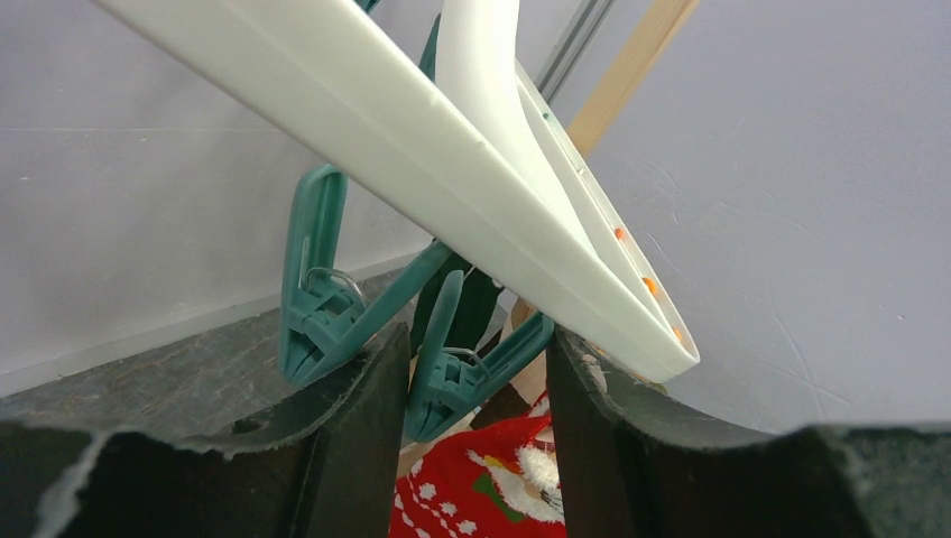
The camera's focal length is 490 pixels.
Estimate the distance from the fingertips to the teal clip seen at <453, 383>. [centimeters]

1.9

